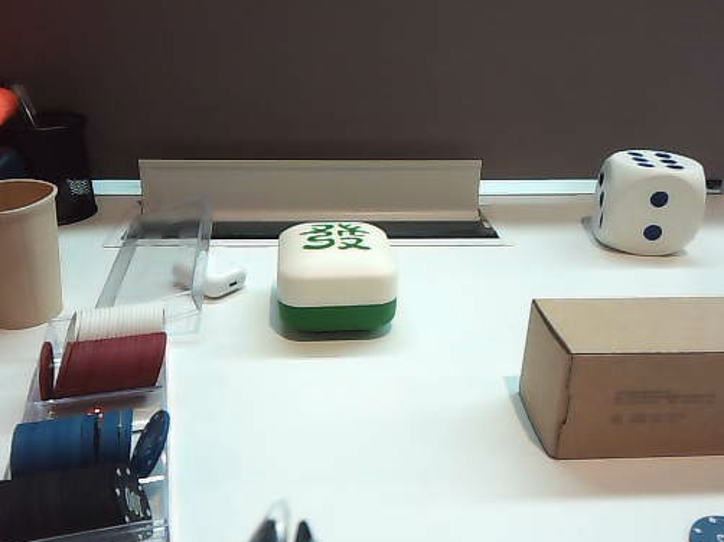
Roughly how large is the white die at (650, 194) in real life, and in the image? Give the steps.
True size ≈ 10.4 cm
Endpoints: (644, 255), (655, 150)
Apparent size = √((655 - 644)² + (255 - 150)²) = 106 px
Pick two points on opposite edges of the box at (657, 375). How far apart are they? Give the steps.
True size ≈ 8.9 cm
Endpoints: (657, 299), (659, 455)
Apparent size = √((659 - 657)² + (455 - 299)²) = 156 px
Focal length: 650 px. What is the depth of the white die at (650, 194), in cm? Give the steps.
Depth = focal length × true size / apparent size = 650 × 10.4 / 106 = 63.8 cm
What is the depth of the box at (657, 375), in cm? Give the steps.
Depth = focal length × true size / apparent size = 650 × 8.9 / 156 = 37.1 cm
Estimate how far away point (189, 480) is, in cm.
34.5
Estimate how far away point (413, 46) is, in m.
0.694
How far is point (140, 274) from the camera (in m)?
0.566
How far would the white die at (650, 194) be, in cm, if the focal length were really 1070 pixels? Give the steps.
Depth = focal length × true size / apparent size = 1070 × 10.4 / 106 = 105.0 cm
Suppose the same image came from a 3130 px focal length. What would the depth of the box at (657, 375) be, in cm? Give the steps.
Depth = focal length × true size / apparent size = 3130 × 8.9 / 156 = 178.6 cm
